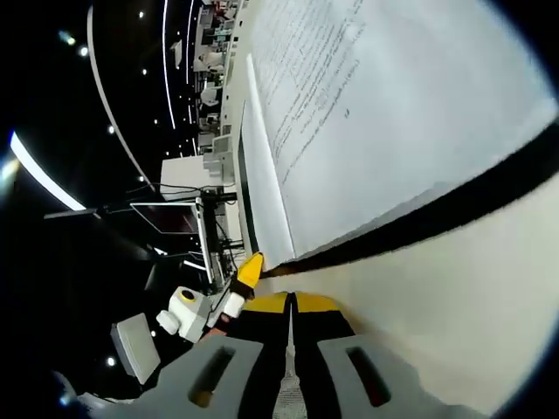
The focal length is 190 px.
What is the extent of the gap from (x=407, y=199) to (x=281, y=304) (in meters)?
0.08

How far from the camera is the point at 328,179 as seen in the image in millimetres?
75

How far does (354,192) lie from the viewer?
0.06 m

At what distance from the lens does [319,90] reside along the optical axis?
7.1 cm

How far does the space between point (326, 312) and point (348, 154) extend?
0.07m

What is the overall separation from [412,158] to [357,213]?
28 millimetres

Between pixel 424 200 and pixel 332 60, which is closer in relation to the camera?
pixel 424 200

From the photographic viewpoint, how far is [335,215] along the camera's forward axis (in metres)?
0.07

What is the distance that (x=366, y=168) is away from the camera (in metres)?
0.05

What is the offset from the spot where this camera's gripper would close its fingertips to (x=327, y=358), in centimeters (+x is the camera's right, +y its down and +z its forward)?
(1.0, -1.0, -7.6)

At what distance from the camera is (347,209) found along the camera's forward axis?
6.6 cm

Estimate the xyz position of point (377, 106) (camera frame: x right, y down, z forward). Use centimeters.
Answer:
(2.8, -3.3, 4.5)

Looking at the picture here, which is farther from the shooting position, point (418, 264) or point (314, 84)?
point (314, 84)

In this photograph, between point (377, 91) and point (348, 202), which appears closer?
point (377, 91)

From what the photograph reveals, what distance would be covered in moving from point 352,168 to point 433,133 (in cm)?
3.3

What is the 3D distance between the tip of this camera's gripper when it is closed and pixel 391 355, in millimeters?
89

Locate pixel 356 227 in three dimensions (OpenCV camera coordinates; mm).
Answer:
(25, 5, 62)

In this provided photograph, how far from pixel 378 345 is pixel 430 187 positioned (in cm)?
6.1

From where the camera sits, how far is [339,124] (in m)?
0.06

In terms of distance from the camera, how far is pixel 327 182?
0.08 meters

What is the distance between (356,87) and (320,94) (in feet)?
0.08

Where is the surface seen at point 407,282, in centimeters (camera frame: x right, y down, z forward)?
(3.6, 2.1, 4.4)

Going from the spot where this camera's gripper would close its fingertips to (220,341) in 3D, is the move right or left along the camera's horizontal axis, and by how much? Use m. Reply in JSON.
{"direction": "left", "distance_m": 0.030}

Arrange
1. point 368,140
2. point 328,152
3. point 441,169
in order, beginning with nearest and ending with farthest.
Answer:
point 441,169, point 368,140, point 328,152

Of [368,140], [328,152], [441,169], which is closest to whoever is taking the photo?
[441,169]

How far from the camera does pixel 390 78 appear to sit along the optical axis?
0.04 meters
